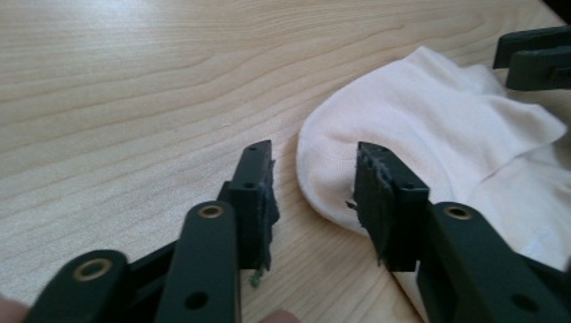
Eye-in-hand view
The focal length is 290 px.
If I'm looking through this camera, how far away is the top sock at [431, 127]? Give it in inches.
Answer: 6
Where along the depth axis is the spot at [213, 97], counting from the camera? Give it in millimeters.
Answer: 122
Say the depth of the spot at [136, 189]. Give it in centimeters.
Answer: 9
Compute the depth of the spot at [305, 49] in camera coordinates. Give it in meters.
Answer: 0.16
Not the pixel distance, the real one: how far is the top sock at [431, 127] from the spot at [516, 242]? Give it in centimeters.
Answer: 7
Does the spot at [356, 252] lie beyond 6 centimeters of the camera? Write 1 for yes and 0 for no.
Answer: 1
